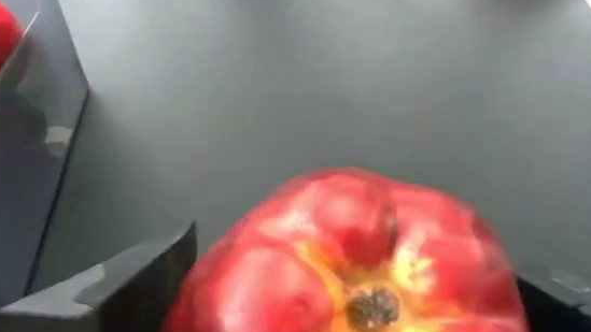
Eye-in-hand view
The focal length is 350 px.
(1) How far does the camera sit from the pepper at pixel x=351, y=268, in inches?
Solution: Somewhere near 2.9 in.
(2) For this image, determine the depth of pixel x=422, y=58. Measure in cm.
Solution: That's 25.3 cm.
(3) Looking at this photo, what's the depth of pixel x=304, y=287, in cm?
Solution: Somewhere near 6.7 cm.
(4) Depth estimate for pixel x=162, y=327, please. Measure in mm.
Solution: Close to 79 mm.
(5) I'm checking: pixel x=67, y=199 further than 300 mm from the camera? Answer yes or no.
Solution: no
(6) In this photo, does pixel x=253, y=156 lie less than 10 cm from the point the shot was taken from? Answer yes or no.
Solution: no
